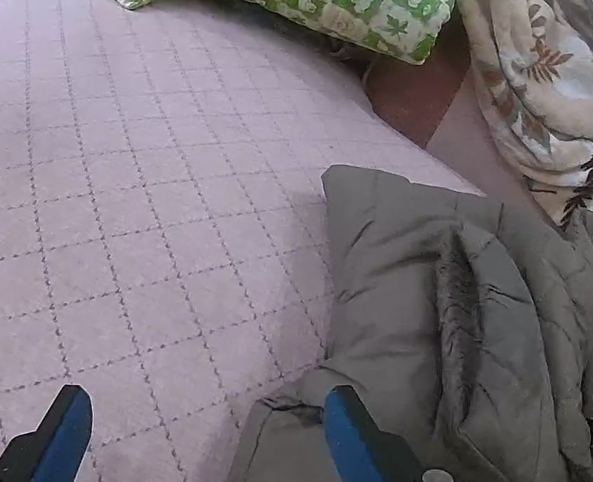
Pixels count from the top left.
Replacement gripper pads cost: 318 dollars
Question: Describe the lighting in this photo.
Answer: The lighting is soft and somewhat dim, with no harsh shadows.

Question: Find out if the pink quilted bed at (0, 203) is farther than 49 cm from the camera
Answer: No

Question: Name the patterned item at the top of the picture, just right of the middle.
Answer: A green-and-white pillow

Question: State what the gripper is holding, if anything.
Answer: The gripper isn't holding anything; its jaws are open and apart.

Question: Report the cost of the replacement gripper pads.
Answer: The replacement gripper pads cost 318 dollars.

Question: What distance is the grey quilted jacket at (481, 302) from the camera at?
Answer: ~19.1 cm

